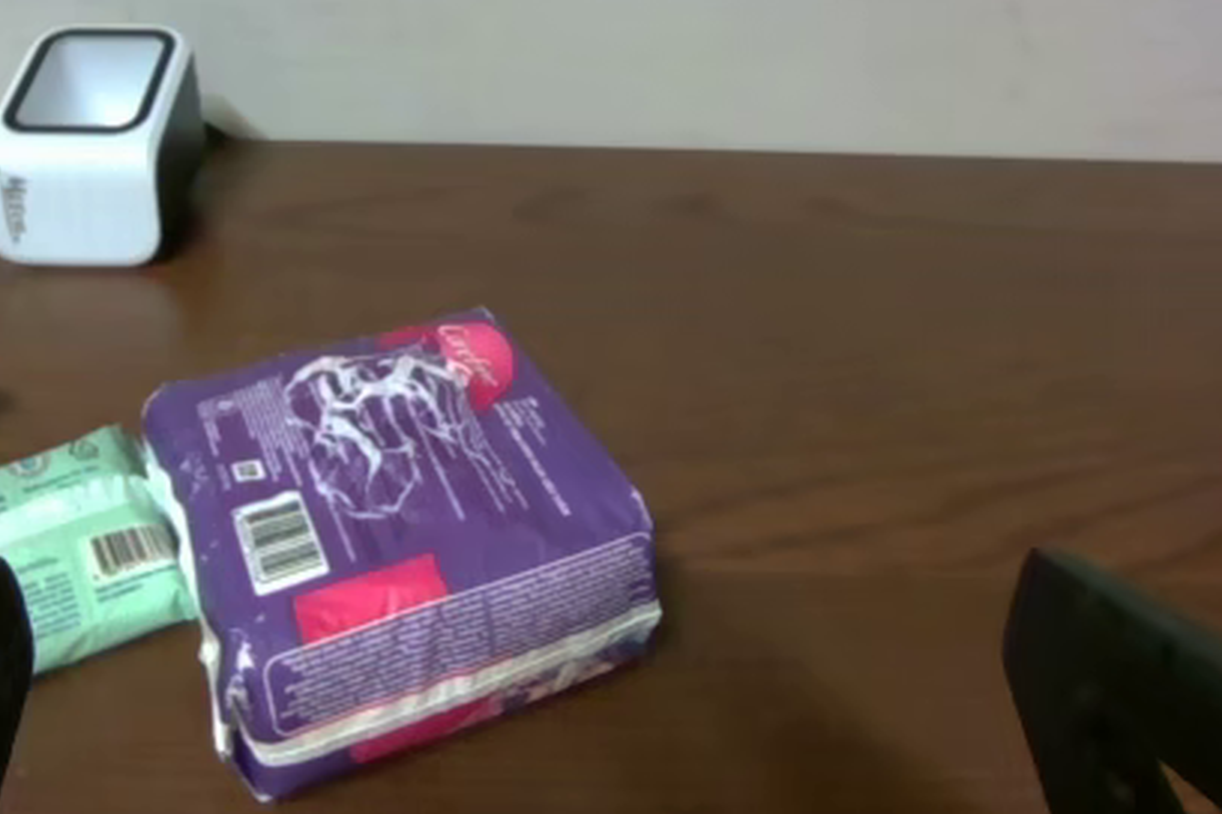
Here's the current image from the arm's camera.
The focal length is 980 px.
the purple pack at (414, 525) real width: 11.9cm
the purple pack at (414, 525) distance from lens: 25.5cm
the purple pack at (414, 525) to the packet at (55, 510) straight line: 11.7cm
